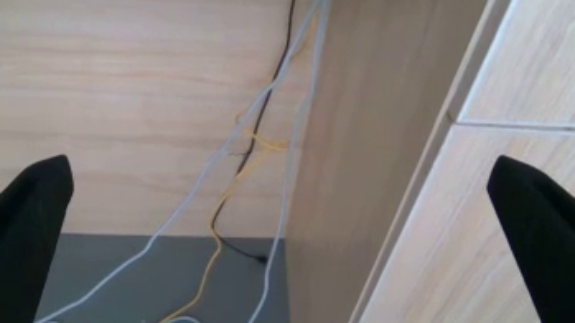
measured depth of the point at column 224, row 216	1252 mm.
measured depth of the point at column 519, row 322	660 mm.
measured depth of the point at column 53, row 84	982 mm.
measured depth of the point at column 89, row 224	1257 mm.
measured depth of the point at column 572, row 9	364 mm.
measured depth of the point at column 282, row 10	905 mm.
